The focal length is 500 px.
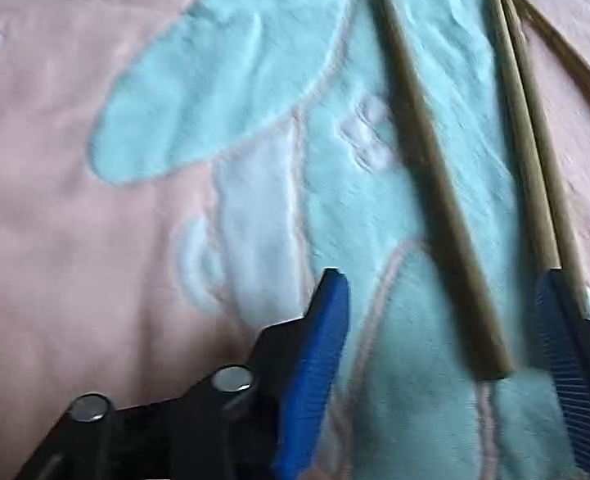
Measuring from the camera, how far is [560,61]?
20.6 cm

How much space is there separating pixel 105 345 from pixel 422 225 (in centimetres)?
10.9

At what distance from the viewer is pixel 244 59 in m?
0.213

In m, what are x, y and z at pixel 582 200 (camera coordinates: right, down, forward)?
(0.104, -0.012, 0.162)

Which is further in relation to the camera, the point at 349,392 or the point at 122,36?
the point at 122,36

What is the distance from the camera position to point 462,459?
0.122m

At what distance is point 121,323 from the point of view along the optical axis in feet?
0.487

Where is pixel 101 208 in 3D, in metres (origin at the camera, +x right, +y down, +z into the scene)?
(-0.070, -0.008, 0.172)

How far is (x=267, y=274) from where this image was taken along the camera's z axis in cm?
15.7

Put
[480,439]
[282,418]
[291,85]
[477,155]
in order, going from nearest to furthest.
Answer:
[282,418]
[480,439]
[477,155]
[291,85]

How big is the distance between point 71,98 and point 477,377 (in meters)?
0.194

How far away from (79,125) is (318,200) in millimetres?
107

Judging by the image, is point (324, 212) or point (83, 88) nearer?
point (324, 212)

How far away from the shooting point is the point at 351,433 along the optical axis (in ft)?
0.424

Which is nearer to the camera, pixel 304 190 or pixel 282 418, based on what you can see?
pixel 282 418

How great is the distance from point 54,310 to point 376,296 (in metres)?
0.104

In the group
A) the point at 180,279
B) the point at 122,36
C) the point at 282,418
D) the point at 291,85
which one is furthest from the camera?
the point at 122,36

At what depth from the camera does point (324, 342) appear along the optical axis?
0.332ft

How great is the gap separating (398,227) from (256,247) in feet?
0.154

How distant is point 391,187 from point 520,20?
0.443 feet

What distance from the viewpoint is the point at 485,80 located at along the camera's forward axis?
0.199 metres

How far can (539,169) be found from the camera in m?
0.166

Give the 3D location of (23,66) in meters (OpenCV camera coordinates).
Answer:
(-0.145, -0.077, 0.221)
